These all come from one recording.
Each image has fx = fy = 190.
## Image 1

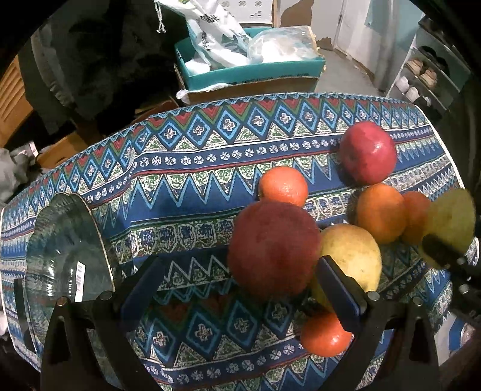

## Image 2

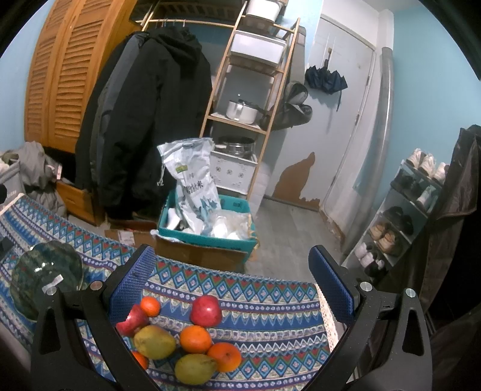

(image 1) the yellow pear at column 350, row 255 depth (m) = 0.10
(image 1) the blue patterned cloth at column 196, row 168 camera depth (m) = 0.18
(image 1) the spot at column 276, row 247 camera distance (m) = 0.10
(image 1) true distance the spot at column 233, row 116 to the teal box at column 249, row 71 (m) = 0.20
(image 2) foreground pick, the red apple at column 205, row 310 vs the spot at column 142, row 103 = red apple at column 205, row 310
